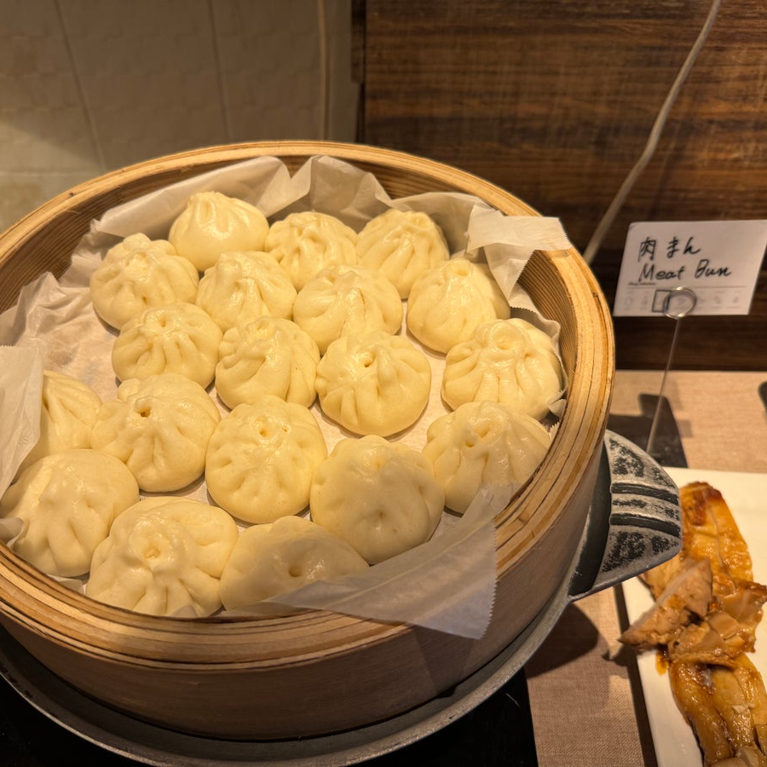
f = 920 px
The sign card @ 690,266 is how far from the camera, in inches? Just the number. 22.6
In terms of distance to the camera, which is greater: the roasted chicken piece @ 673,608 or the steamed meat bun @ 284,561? roasted chicken piece
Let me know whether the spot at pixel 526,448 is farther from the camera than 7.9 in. yes
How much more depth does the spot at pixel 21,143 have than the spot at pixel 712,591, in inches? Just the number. 9.7
